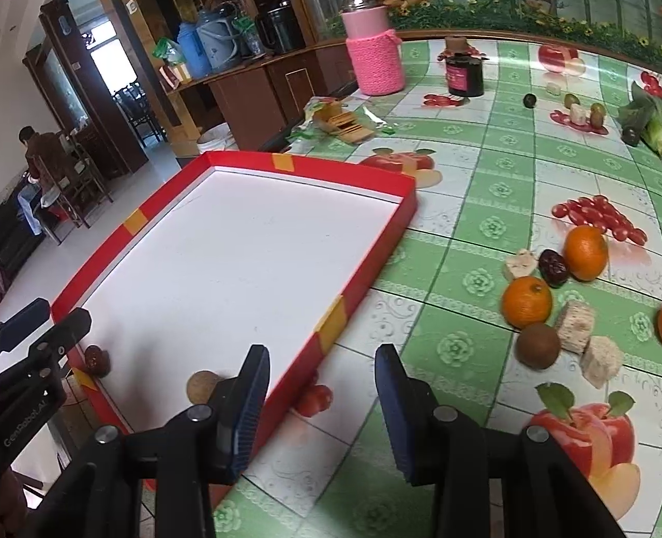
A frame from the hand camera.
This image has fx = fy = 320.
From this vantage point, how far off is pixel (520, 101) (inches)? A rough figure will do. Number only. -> 14
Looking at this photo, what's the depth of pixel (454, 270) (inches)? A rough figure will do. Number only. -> 8
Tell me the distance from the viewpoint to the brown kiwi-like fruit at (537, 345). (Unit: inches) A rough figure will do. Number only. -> 5
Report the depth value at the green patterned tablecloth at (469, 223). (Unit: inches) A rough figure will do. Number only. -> 9
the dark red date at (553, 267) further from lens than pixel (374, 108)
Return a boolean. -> false
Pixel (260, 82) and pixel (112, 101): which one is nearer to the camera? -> pixel (260, 82)
